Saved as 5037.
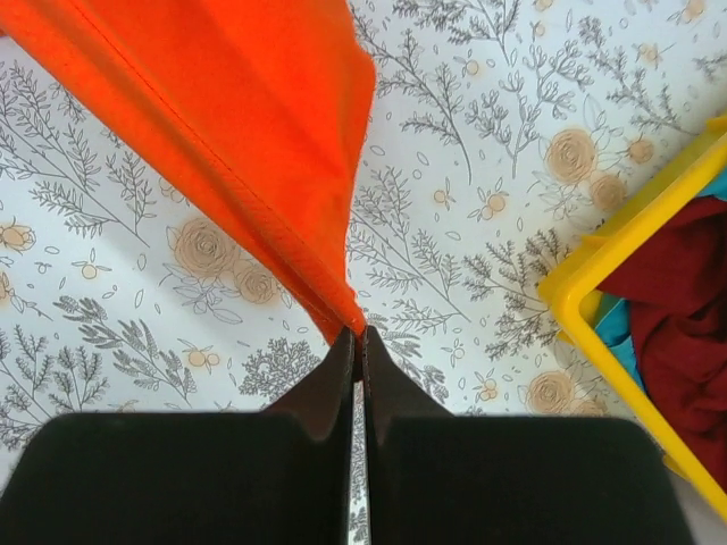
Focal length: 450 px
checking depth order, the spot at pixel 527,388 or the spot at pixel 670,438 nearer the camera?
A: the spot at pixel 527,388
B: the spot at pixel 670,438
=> B
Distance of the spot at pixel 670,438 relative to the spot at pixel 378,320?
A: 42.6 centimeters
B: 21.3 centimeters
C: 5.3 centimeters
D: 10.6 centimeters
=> B
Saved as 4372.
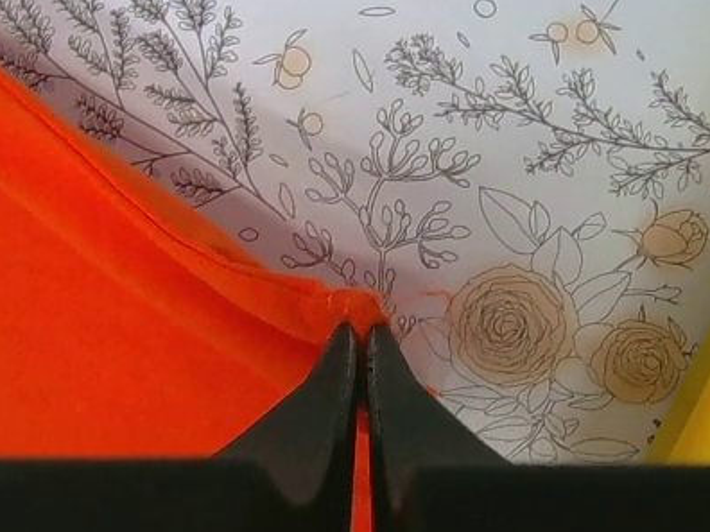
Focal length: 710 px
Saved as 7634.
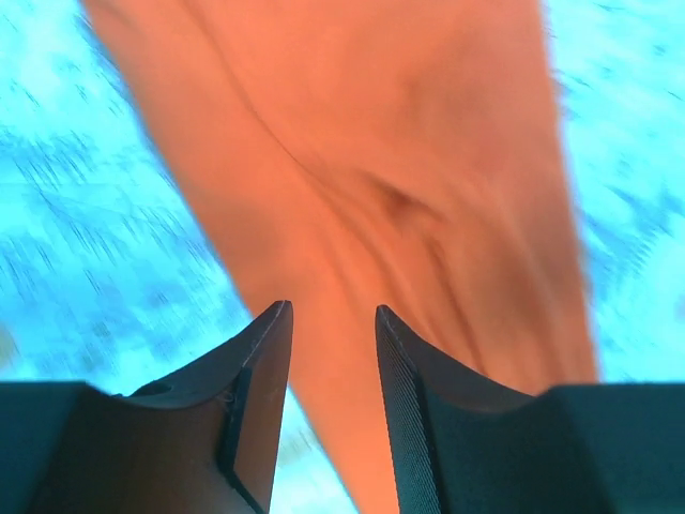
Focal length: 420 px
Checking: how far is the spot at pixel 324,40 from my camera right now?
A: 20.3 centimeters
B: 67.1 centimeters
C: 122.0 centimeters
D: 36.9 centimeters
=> A
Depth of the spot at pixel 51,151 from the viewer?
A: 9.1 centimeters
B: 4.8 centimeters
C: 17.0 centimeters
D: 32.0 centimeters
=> C
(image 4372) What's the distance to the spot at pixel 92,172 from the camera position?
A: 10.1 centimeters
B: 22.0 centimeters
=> B
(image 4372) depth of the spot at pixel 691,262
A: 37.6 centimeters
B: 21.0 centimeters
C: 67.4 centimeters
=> B
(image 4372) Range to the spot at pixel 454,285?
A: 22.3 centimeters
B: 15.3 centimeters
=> A
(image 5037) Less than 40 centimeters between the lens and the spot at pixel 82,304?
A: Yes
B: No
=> A
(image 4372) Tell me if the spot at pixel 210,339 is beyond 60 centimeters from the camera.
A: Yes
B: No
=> B
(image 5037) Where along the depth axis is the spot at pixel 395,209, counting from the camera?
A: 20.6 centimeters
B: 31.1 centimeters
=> B
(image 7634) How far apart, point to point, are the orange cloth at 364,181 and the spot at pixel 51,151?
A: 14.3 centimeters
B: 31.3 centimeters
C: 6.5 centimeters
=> A
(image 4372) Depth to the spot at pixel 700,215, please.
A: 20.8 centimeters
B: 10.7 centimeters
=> A
